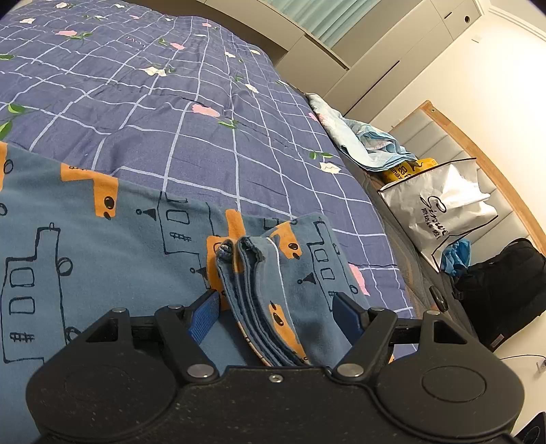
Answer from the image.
> How far is the white paper bag near x=440, y=205 from me, looking through this camera?
Its depth is about 62.7 cm.
> How much distance separates the camera from the light blue crumpled cloth near x=369, y=143?
Roughly 106.6 cm.
> Camera distance of the blue checked floral quilt near x=171, y=102?
Approximately 26.0 cm.
> Tell me which of the blue pants near x=102, y=239 and point x=354, y=249 sits nearer to the lens.
Looks like the blue pants near x=102, y=239.
> What's the additional depth of point x=260, y=89 compared with point x=205, y=113?
Close to 25.8 cm.
> Which would the camera see as farther away: point x=345, y=27 or point x=114, y=76?
Point x=345, y=27 is further.
